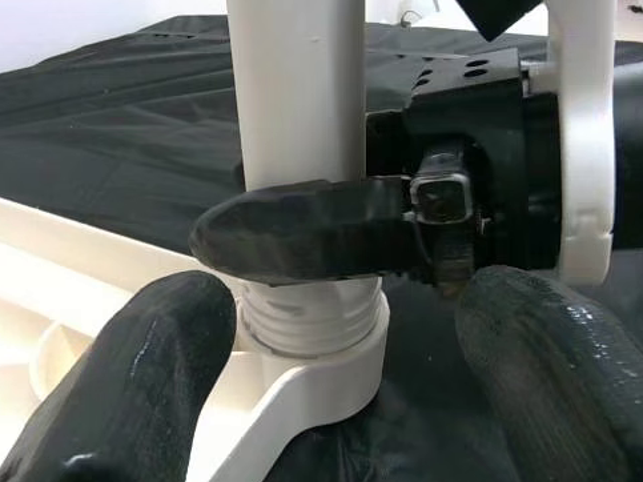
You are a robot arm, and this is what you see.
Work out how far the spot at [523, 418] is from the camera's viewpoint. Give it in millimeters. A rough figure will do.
Roughly 76 mm.
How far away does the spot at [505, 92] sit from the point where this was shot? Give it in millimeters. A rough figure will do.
The spot at [505, 92] sits about 127 mm away.
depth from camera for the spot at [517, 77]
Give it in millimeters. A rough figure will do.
Somewhere near 128 mm.
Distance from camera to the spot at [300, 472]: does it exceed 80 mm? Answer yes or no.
Yes.
